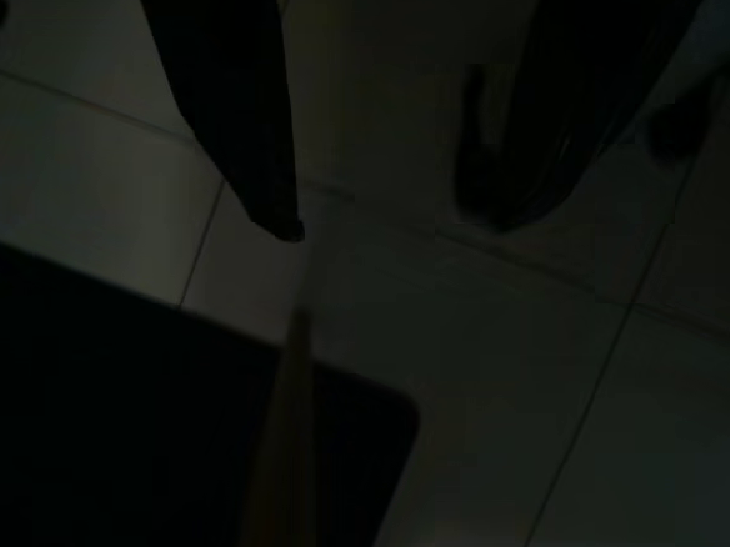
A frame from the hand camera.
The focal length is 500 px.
**Question:** Give me the depth of pixel <394, 511>.
**Answer:** 28.3 inches

**Question:** Give me the depth of pixel <655, 167>.
**Answer:** 26.3 inches

**Question:** Give me the depth of pixel <563, 423>.
**Answer:** 27.6 inches

**Question:** Give me the depth of pixel <650, 316>.
**Answer:** 26.9 inches

**Question:** Give me the depth of pixel <610, 335>.
**Answer:** 27.1 inches

